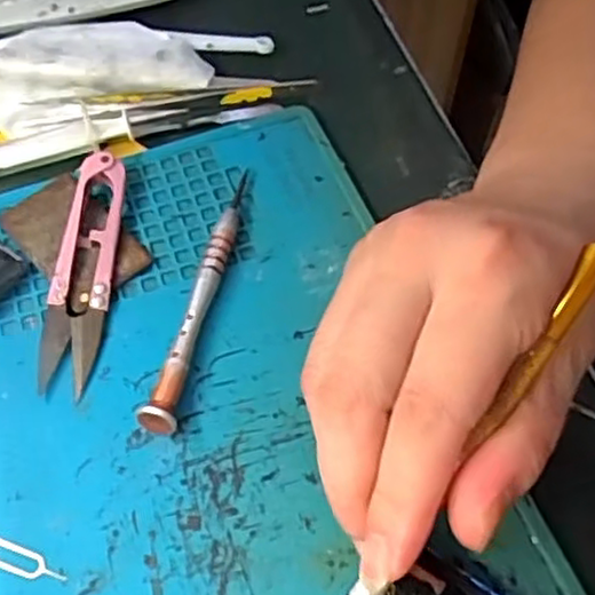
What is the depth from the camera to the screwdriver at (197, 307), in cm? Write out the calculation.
Edge pixels: (243, 171), (159, 434)
True size across the line of sight ~ 10.2 cm
Size in pixels = sqrt((243 - 159)**2 + (434 - 171)**2) = 276 px
Focal length ~ 770 px
Distance from the camera = focal length * true size / size in pixels = 770 * 10.2 / 276 = 28.5 cm
